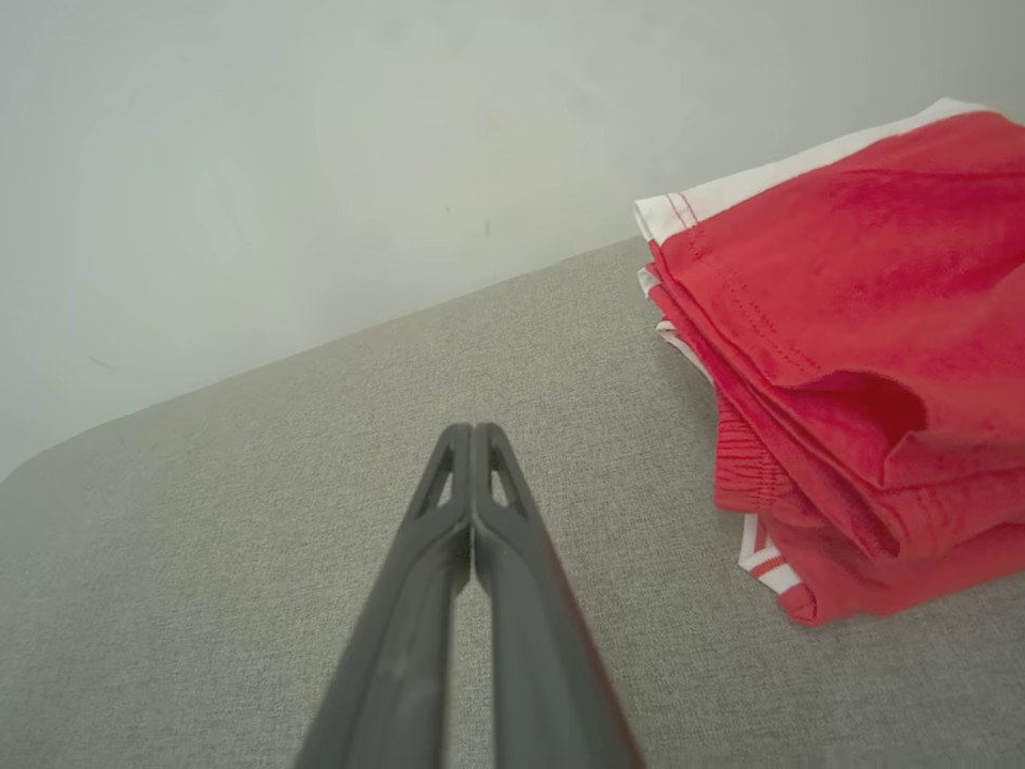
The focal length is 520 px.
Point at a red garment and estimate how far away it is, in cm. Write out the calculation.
Pixel: (915, 305)
Edge pixels: (881, 140), (1003, 574)
Size in the image = √((1003 - 881)² + (574 - 140)²) = 451 px
True size ≈ 14.9 cm
Depth = focal length · true size / size in the image = 520 · 14.9 / 451 = 17.2 cm
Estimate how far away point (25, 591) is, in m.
0.330
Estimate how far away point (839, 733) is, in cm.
14.2
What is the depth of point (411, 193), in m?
0.551
